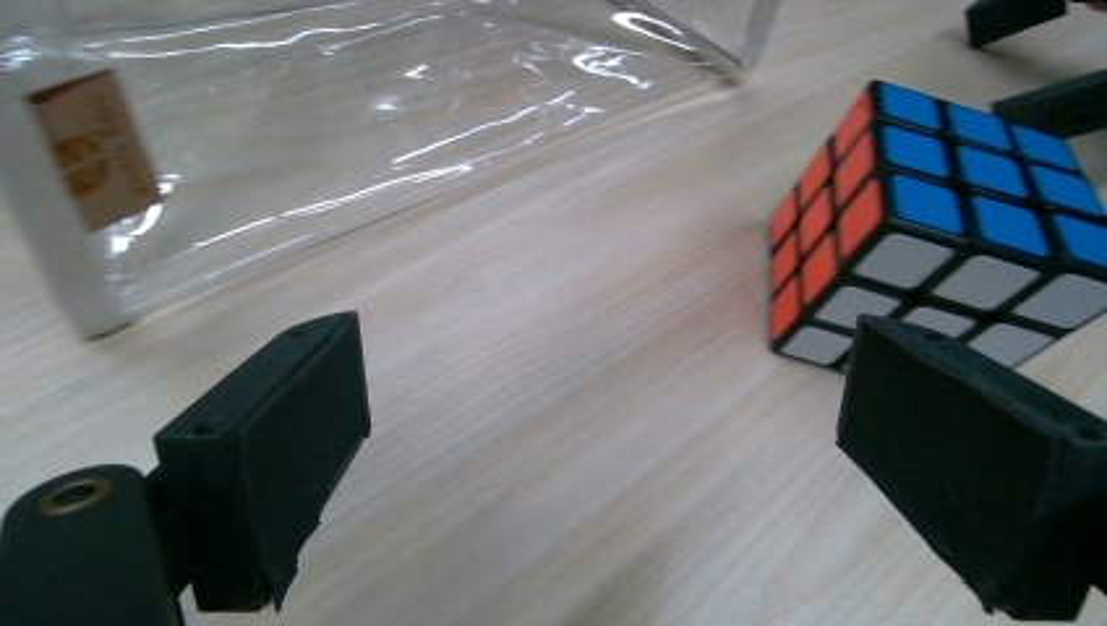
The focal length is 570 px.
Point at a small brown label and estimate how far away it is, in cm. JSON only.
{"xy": [95, 147], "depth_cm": 11.4}
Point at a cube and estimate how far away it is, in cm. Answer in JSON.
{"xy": [935, 228], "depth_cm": 12.3}
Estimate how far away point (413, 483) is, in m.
0.130
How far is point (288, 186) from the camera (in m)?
0.174
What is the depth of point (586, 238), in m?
0.183
